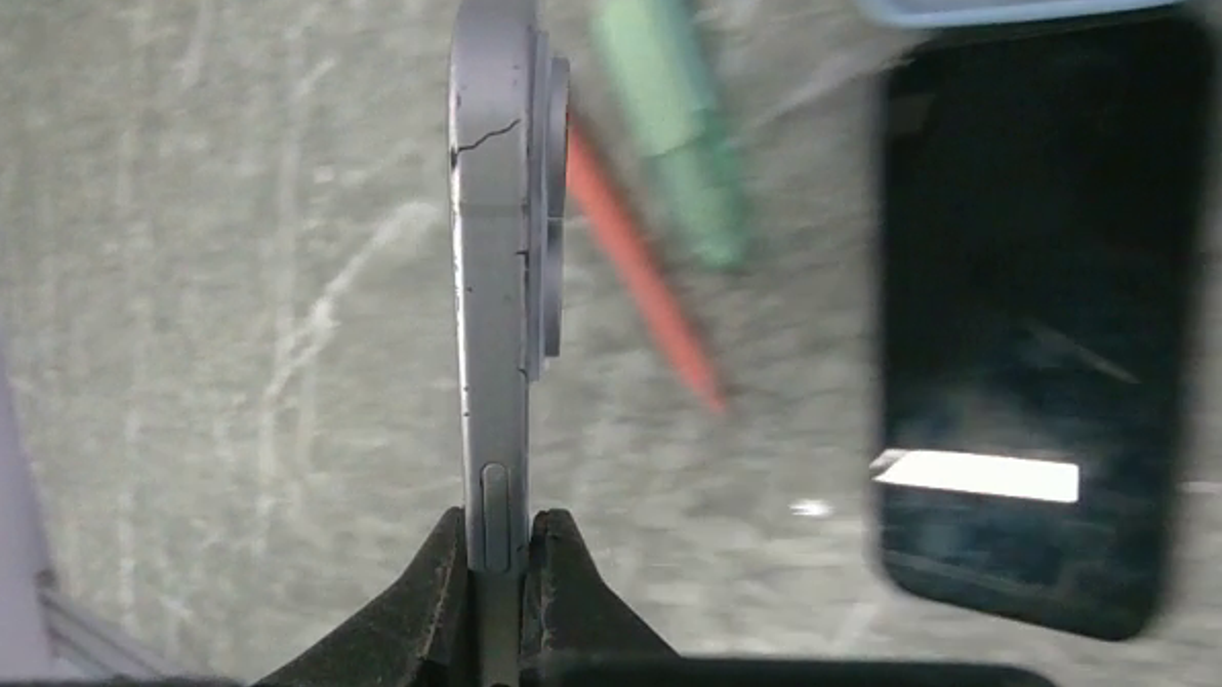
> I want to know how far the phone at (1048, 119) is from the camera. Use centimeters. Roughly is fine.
20 cm
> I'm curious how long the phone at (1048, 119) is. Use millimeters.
145 mm
